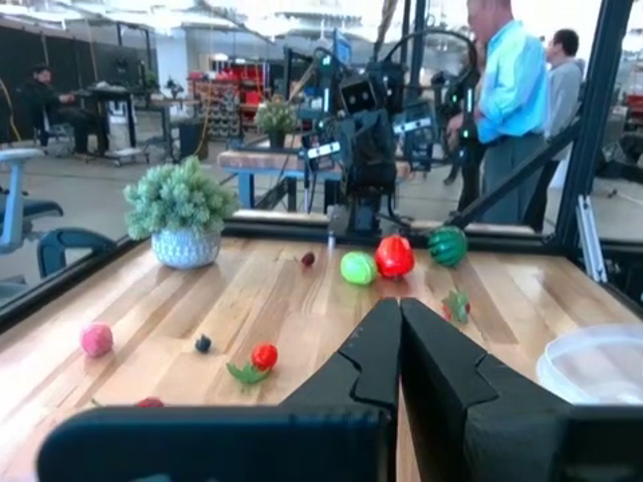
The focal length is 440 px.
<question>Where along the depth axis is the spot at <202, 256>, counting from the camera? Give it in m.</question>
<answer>0.645 m</answer>
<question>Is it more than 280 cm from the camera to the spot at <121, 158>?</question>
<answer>yes</answer>
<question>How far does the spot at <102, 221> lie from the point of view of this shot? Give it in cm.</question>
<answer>324.9 cm</answer>
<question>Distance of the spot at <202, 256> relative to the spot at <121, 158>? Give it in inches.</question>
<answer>191.3 in</answer>
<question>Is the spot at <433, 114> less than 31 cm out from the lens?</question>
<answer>no</answer>
